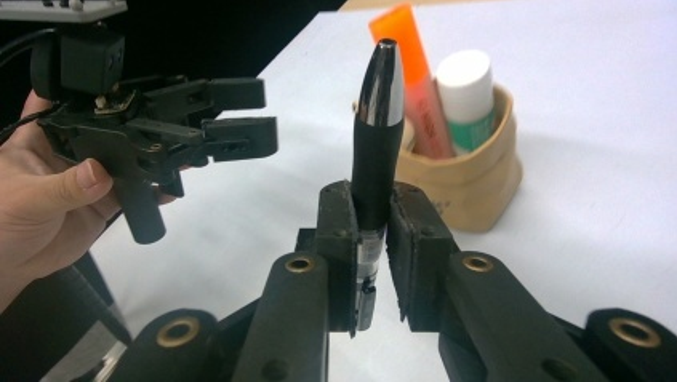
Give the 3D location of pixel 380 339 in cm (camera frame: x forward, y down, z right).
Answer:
(21.7, 9.3, 2.6)

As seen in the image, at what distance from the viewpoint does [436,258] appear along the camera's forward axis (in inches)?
3.01

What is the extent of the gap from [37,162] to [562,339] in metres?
0.26

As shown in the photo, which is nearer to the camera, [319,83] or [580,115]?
[580,115]

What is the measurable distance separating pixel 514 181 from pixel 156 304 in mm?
326

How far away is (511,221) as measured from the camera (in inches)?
8.78

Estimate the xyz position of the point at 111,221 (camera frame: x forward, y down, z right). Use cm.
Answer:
(46.6, 4.1, -30.6)

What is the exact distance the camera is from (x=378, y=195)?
0.10 metres

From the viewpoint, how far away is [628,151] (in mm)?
215

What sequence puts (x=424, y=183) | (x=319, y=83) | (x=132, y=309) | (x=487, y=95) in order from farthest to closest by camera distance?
(x=319, y=83) > (x=132, y=309) > (x=424, y=183) > (x=487, y=95)

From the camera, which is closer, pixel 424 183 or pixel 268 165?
pixel 424 183

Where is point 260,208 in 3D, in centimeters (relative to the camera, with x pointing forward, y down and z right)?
(34.6, 1.7, -7.8)

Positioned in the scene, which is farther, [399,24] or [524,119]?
[524,119]

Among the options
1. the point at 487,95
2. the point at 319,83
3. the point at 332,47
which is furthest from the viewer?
the point at 332,47

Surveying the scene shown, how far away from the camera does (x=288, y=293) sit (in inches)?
2.45

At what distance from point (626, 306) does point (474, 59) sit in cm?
14.3

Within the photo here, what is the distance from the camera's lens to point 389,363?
20.6cm

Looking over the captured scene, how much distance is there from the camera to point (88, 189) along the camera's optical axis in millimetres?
192

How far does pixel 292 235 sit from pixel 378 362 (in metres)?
0.13

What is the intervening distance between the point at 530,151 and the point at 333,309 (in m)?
0.23

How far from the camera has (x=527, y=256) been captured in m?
0.21

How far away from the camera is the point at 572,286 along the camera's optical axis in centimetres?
18.7
